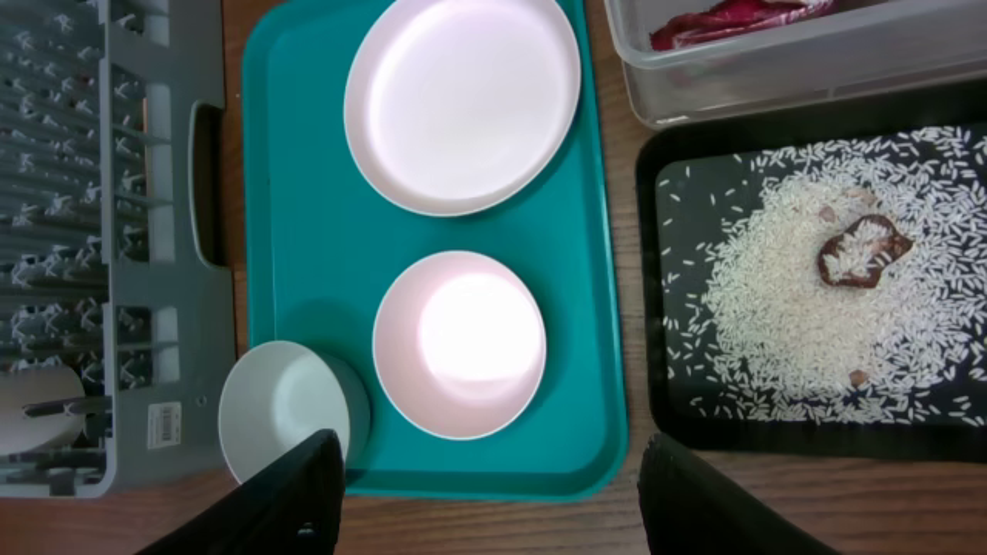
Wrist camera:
to reach the black tray located at x=950, y=105 the gripper should move how much each direction in its frame
(A) left 0.254 meters, then down 0.043 meters, then forward 0.219 meters
(B) right 0.254 meters, then down 0.043 meters, then forward 0.219 meters
(C) right 0.254 meters, then up 0.043 meters, then forward 0.219 meters
(D) left 0.254 meters, then up 0.043 meters, then forward 0.219 meters
Answer:
(C) right 0.254 meters, then up 0.043 meters, then forward 0.219 meters
how much further does the gripper need to advance to be level with the small white bowl located at x=460, y=347
(A) 0.122 meters
(B) 0.231 meters
Answer:
(B) 0.231 meters
What is the distance between the camera and the teal tray located at x=333, y=241?
(A) 0.415 meters
(B) 0.216 meters
(C) 0.113 meters
Answer:
(A) 0.415 meters
side-to-side offset of the small white bowl located at x=460, y=347 from fingertips
(A) right 0.022 meters
(B) left 0.022 meters
Answer:
(B) left 0.022 meters
Measure how far the grey dish rack located at x=114, y=293 is from the gripper's fingertips.
(A) 0.375 meters
(B) 0.804 meters
Answer:
(A) 0.375 meters
